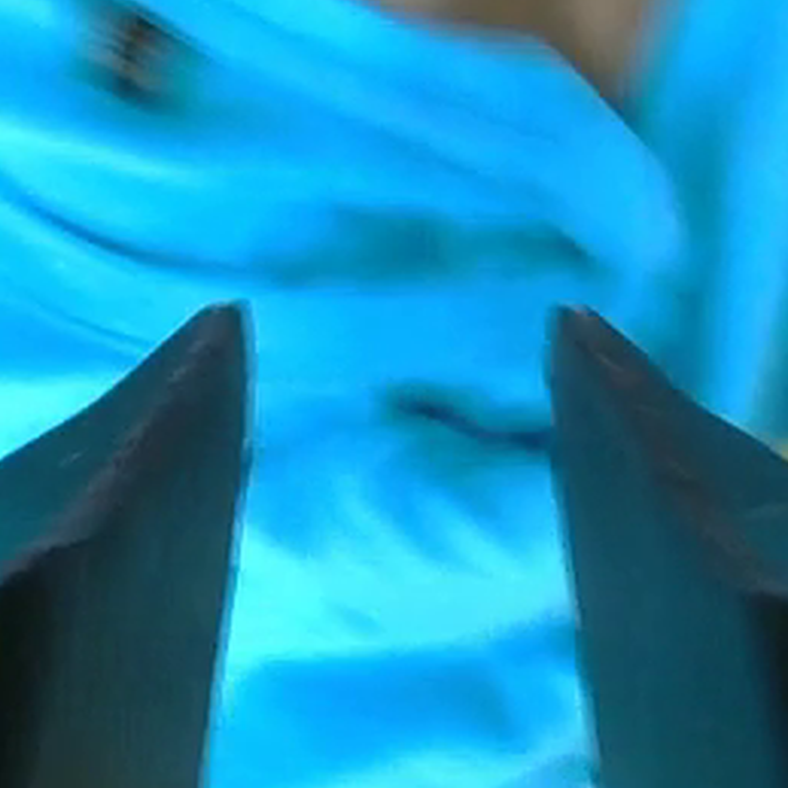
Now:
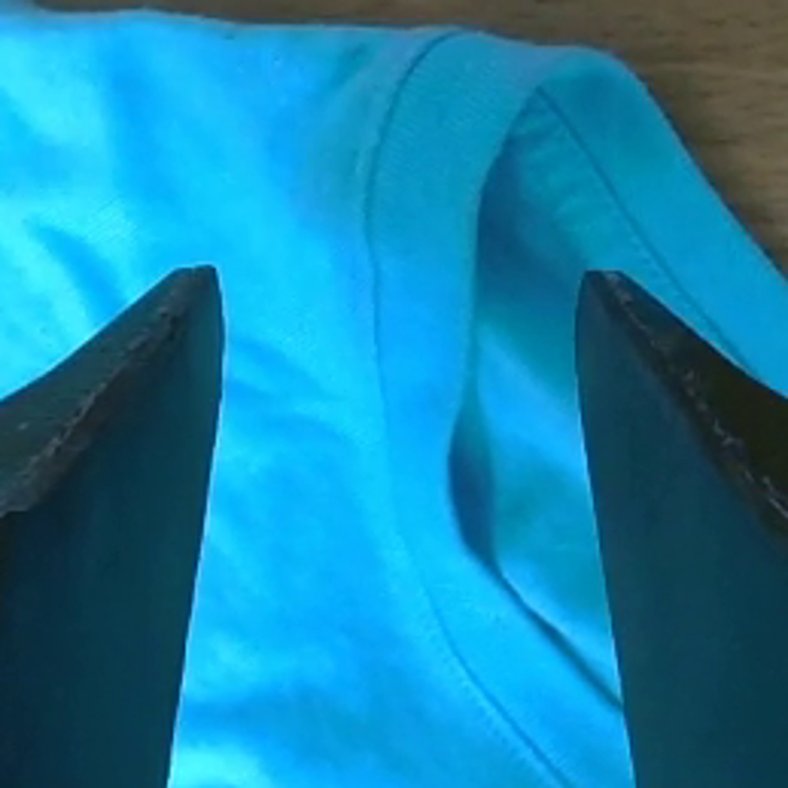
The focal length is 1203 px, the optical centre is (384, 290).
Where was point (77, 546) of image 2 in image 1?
on the gripper
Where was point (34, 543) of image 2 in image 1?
on the gripper
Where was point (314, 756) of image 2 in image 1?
out of view
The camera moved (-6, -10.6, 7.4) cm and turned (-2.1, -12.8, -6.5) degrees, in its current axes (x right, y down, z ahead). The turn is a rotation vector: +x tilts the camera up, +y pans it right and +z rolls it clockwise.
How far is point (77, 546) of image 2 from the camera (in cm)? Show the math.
Match in image 1: it moves with the camera, so can't triangulate
Estimated depth: about 9.1 cm
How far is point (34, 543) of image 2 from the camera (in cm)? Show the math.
Match in image 1: it moves with the camera, so can't triangulate
Estimated depth: about 8.1 cm
